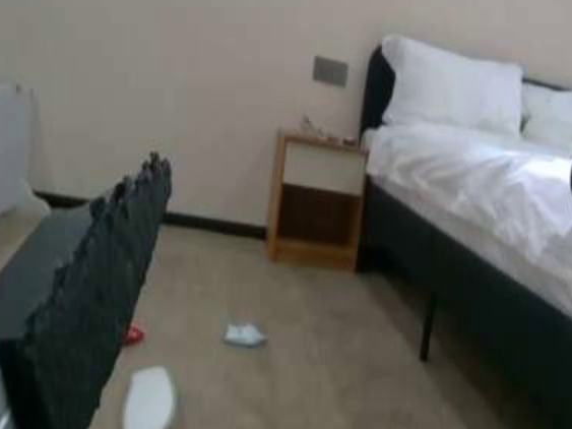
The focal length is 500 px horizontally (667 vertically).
how far between the spot at pixel (395,13) and the spot at pixel (311,174)
(Unit: feet) Just the number.
Answer:
2.7
Camera-to-spot at pixel (311,174) range (feet)? Just the number.
Answer:
7.3
What's the range from the camera to the spot at pixel (467,199) (feet)? Just the number.
Answer:
4.2
Find the depth of the spot at pixel (328,427). (Unit: feet) Just the number.
Answer:
4.0
How far back from the lens is the spot at pixel (395,13) (feet)? Just the number.
Answer:
8.1
The spot at pixel (350,29): how much farther than the spot at pixel (505,324) (feet)? Just the number.
Answer:
4.2
what depth is the spot at pixel (352,400) at
(Unit: feet) Just the number.
Answer:
4.4
Work out how far the spot at pixel (505,324) is from the spot at pixel (352,400). (Unit: feet) Just the number.
Answer:
1.4
